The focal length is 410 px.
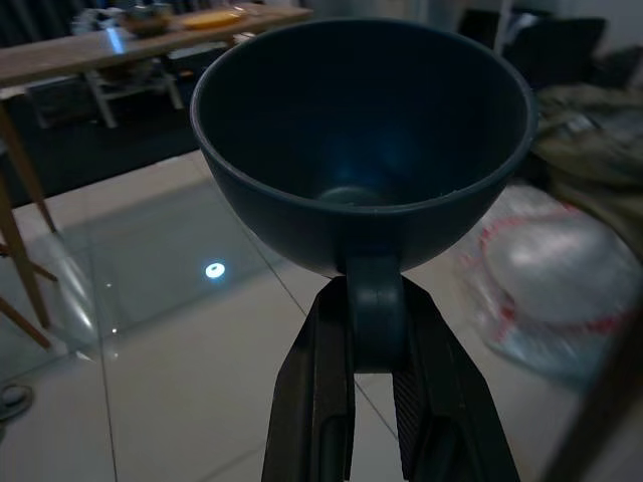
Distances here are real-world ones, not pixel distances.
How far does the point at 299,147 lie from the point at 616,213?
3.398 ft

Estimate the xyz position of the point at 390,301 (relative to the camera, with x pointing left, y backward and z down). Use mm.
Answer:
(-14, -80, 13)

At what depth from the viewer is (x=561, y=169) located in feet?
3.402

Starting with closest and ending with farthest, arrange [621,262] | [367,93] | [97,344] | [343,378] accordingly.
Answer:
1. [343,378]
2. [367,93]
3. [621,262]
4. [97,344]

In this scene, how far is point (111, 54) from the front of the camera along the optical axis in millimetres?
995

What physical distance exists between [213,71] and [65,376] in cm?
123.4

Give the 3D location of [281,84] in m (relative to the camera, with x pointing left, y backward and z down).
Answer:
(0.014, -0.144, -0.054)

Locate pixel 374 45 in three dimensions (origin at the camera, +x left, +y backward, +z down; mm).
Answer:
(-19, -148, -69)

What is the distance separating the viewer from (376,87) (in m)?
0.154

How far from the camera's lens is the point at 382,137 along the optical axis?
163 mm

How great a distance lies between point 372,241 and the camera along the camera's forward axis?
8.9 centimetres

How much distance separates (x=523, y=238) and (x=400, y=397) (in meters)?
0.946

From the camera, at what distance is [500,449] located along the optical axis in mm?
66

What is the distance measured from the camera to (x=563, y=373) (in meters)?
0.918

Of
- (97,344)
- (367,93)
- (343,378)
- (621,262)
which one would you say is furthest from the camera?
(97,344)

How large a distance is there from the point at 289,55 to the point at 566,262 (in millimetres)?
914

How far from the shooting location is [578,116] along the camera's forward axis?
102.3 centimetres

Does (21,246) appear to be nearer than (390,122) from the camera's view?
No

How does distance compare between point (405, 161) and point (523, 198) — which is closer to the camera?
point (405, 161)

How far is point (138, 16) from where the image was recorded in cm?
112.2

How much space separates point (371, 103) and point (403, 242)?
8.5 cm
